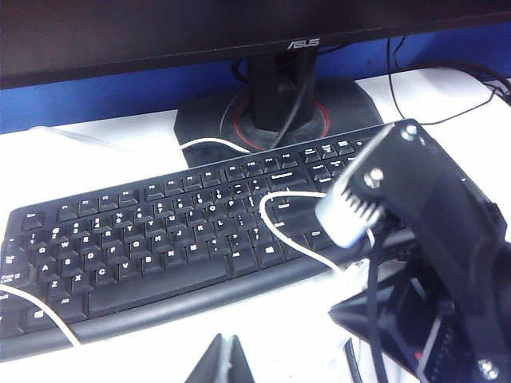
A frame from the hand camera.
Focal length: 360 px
Q: Tell me the along-axis distance from the gripper's tips to the keyboard at pixel (160, 248). Round it.
A: ~19 cm.
Q: Camera view: the keyboard at pixel (160, 248) left or right of the gripper?
A: Left.
